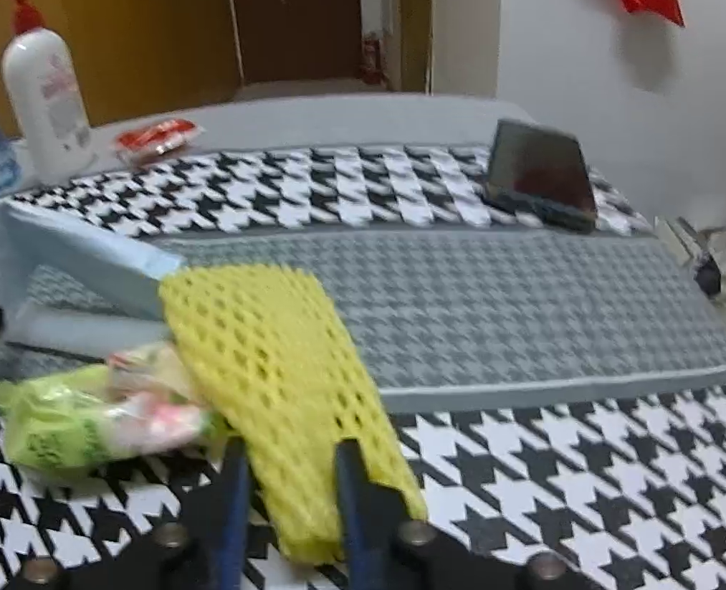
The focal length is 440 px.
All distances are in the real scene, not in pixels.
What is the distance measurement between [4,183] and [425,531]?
0.486 meters

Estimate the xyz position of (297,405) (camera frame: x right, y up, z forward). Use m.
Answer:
(-0.018, -0.031, 0.121)

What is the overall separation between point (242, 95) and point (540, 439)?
3.619 meters

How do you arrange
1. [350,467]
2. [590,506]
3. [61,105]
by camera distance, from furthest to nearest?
[61,105] > [590,506] > [350,467]

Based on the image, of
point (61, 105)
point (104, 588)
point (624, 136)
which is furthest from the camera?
point (624, 136)

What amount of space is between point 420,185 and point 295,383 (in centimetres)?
19.7

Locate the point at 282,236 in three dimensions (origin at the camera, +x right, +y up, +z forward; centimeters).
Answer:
(-4.3, 3.2, 23.6)

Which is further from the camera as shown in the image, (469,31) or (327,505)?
(469,31)

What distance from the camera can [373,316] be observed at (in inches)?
7.46

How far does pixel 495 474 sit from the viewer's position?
0.134m

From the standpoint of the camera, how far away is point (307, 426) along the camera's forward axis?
118 mm

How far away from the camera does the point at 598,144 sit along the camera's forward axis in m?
1.239

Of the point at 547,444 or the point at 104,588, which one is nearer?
the point at 104,588

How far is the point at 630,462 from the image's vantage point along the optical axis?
135 millimetres

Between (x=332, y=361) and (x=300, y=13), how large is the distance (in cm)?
383.1

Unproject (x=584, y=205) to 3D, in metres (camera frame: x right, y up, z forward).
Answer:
(0.145, 0.060, 0.256)

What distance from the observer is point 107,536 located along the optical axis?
0.107 metres

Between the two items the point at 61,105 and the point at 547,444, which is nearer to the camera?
the point at 547,444

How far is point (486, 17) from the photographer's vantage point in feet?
3.613

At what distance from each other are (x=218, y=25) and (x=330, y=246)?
3299 mm

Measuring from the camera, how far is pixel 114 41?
4.187ft

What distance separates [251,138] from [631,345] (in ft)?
1.055

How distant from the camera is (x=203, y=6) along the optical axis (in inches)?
91.14
